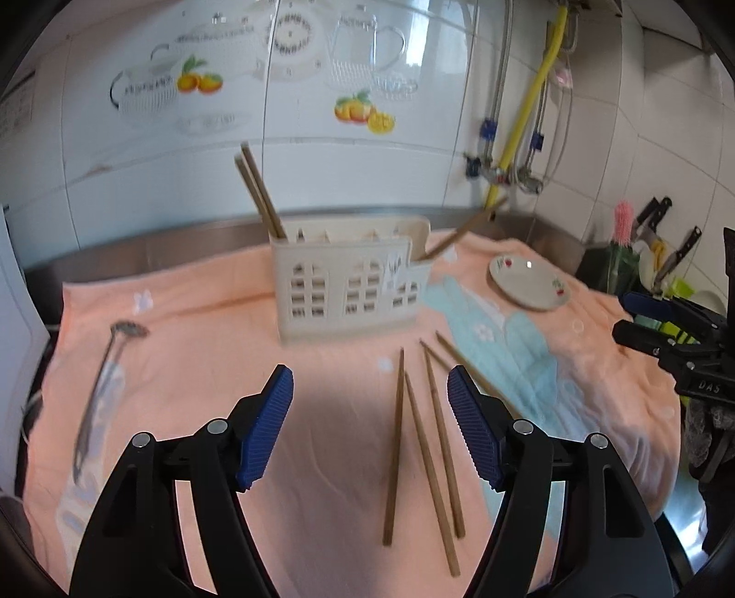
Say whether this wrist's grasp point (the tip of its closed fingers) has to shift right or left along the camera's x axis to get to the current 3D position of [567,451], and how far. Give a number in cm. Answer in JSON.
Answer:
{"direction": "right", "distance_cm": 6.2}

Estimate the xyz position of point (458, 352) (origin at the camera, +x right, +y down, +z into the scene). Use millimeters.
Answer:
(118, 73, 361)

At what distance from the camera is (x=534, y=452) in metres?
0.06

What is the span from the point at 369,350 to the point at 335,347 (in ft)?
0.14

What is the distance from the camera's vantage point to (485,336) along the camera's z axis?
0.40 meters

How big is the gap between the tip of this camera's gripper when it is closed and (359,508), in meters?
0.16

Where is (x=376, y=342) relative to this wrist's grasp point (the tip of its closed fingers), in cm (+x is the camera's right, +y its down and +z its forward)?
(0.9, 2.4, 23.4)

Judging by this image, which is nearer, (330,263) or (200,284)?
(330,263)

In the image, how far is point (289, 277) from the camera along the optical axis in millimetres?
280

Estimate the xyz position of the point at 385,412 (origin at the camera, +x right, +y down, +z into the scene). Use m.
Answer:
(0.015, 0.120, 0.281)

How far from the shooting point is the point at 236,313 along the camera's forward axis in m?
0.37

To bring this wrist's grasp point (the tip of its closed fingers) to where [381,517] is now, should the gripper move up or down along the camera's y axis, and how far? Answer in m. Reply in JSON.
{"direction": "down", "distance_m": 0.152}

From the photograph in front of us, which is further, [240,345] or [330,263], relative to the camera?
[240,345]

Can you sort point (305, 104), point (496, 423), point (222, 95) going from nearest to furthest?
point (496, 423) < point (222, 95) < point (305, 104)

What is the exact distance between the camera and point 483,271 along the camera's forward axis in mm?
542

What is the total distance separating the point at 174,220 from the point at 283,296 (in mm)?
223

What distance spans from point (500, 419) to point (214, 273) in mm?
389

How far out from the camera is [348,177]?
1.344ft

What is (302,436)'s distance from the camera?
24.4cm

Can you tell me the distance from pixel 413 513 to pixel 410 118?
0.51 metres

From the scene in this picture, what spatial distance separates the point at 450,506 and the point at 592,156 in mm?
711

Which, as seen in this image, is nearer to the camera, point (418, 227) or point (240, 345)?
point (240, 345)

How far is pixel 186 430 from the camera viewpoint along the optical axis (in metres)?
0.22

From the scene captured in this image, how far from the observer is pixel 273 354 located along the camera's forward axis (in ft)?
1.05

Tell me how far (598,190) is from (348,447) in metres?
0.69

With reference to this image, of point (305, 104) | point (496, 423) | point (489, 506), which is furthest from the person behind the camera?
point (305, 104)

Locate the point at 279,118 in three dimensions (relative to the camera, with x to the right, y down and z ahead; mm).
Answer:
(-122, -241, 314)
